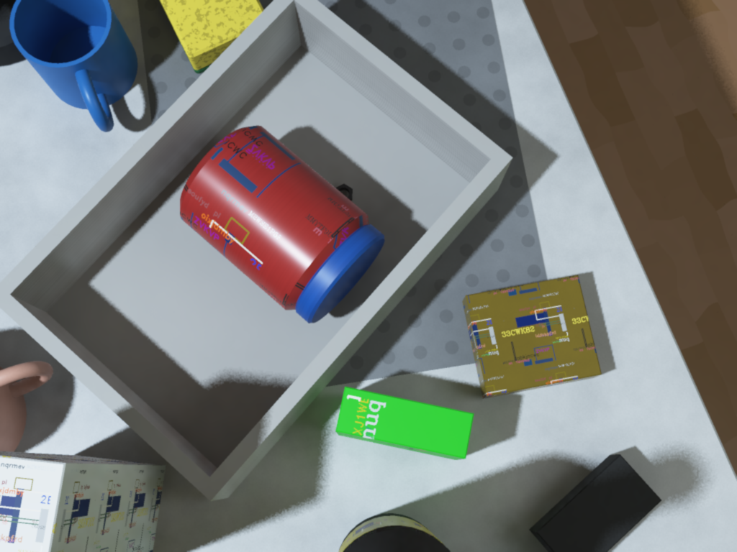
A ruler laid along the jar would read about 5.4 inches.
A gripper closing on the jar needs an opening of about 3.3 inches.
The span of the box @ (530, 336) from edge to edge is 3.3 inches.
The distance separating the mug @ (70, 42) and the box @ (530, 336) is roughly 16.5 inches.
